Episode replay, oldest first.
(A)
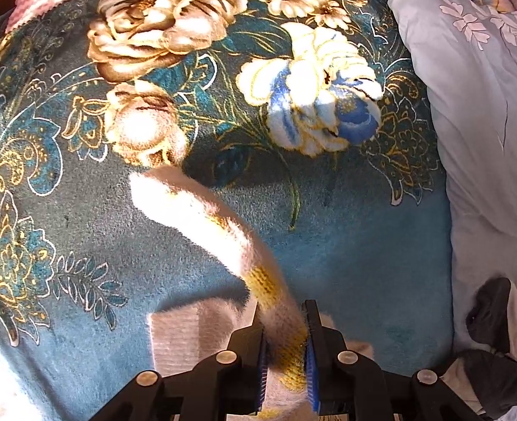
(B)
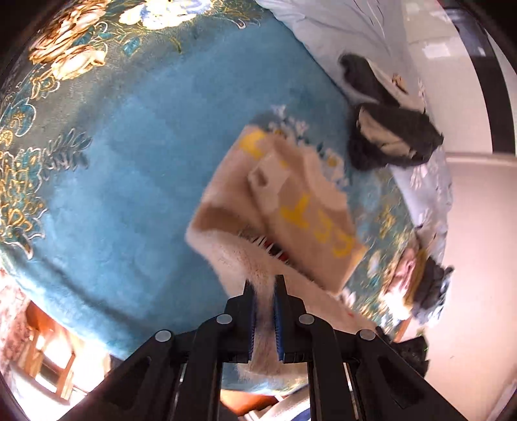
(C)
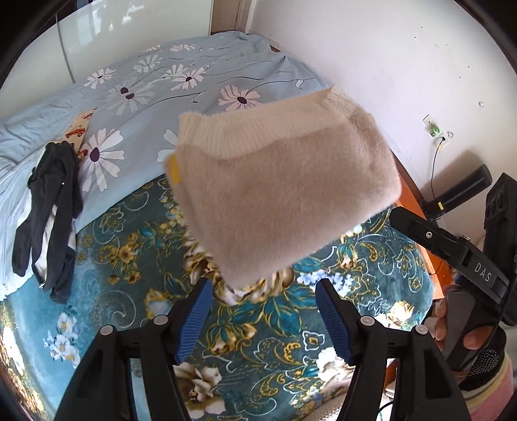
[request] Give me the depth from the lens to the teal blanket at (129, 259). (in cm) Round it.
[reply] approx. 37 cm
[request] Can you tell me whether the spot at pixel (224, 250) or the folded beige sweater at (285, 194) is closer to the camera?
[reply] the spot at pixel (224, 250)
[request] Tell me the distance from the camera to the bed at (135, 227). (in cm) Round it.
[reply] approx. 40 cm
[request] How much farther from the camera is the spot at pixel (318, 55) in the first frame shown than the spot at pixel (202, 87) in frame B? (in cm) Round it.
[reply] 5 cm
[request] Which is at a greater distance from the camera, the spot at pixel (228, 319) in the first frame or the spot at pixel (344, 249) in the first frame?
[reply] the spot at pixel (344, 249) in the first frame
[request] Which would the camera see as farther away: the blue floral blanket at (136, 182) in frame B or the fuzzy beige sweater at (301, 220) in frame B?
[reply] the fuzzy beige sweater
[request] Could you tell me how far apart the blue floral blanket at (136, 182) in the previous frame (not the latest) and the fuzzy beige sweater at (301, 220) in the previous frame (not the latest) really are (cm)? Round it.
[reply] approx. 26 cm
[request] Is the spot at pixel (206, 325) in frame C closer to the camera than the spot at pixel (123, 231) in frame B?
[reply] no
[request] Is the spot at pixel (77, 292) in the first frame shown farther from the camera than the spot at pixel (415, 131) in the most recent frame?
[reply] no
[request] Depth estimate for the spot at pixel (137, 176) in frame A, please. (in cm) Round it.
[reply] approx. 25 cm
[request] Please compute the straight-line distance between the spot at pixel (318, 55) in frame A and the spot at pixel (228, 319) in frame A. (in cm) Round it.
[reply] approx. 34 cm
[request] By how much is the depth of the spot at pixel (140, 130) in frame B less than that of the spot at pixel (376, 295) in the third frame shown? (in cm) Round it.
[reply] 21 cm
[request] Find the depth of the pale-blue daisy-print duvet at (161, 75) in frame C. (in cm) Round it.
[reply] approx. 54 cm
